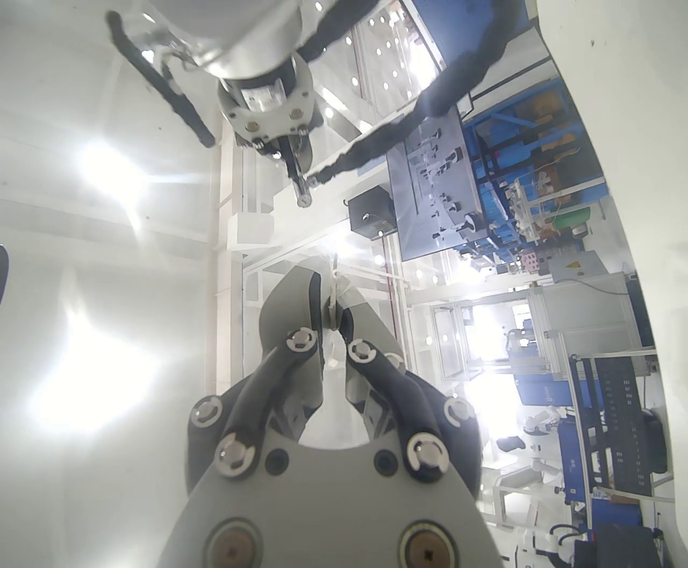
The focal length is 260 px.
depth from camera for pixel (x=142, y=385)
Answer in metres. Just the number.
3.641

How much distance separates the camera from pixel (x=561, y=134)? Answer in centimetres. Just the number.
215.7

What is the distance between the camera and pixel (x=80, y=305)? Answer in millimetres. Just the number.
3272

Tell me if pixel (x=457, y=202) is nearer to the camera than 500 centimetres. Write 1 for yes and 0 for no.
1

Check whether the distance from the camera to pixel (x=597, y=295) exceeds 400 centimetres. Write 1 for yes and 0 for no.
0

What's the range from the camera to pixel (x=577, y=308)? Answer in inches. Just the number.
102.5

